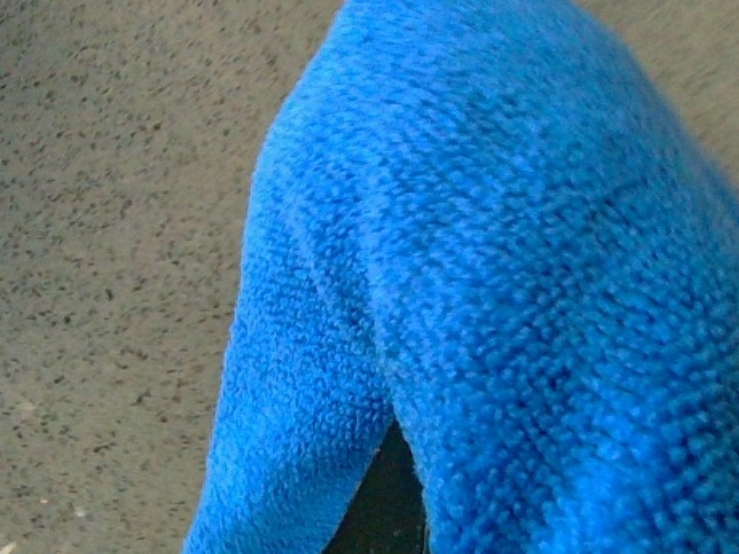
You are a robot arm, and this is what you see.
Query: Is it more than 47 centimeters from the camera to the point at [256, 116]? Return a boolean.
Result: false
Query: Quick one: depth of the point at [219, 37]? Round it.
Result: roughly 25 centimeters
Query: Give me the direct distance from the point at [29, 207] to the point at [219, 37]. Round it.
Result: roughly 10 centimeters
